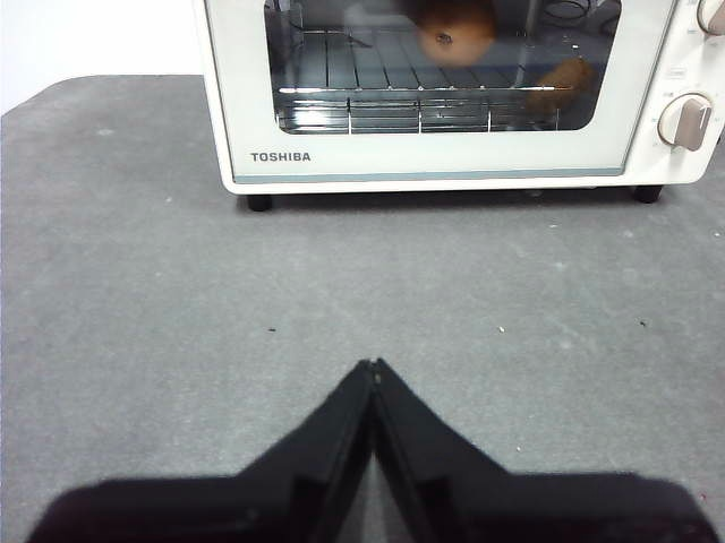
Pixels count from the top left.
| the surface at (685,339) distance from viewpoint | 29.6 cm |
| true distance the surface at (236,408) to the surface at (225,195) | 22.9 cm |
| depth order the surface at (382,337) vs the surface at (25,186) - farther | the surface at (25,186) |
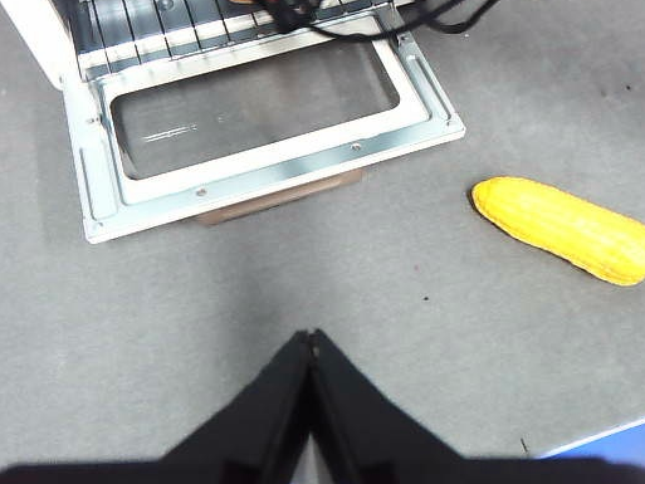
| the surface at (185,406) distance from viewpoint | 40.2 cm |
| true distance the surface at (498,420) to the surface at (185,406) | 21.7 cm |
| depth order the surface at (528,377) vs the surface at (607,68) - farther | the surface at (607,68) |
